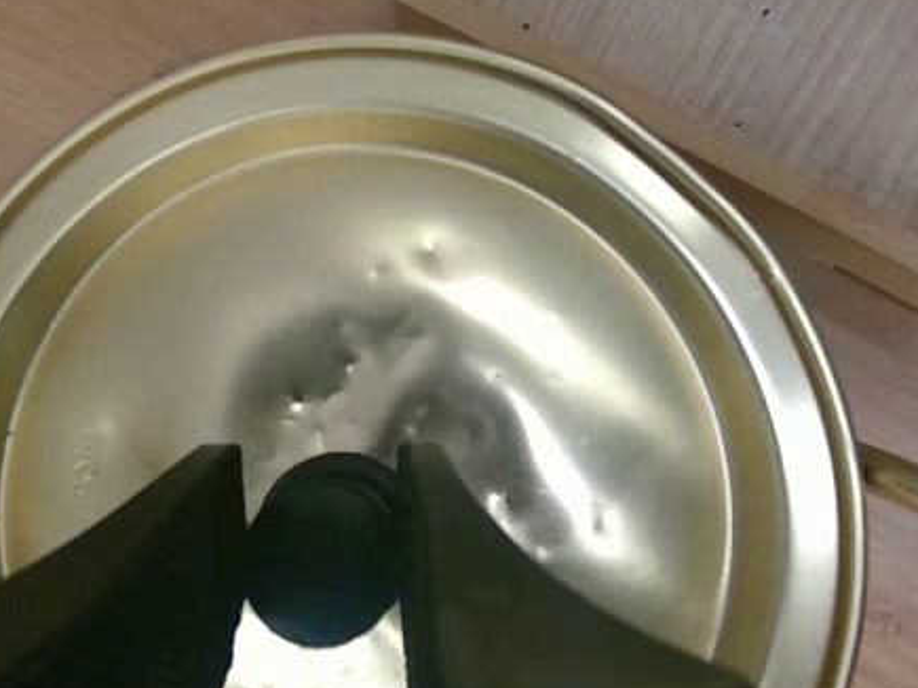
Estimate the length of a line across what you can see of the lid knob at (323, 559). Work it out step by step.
Real size ≈ 2.8 cm
Edges: (323, 454), (323, 648)
Size in pixels = 648 − 454 = 194 px
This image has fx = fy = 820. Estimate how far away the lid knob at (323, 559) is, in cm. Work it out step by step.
Distance from the camera = focal length × real size / size in pixels = 820 × 2.8 / 194 = 11.8 cm
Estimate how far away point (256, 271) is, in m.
0.146
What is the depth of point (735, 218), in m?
0.134
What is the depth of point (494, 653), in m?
0.062
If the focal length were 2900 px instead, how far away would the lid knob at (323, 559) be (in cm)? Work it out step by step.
Distance from the camera = focal length × real size / size in pixels = 2900 × 2.8 / 194 = 41.9 cm
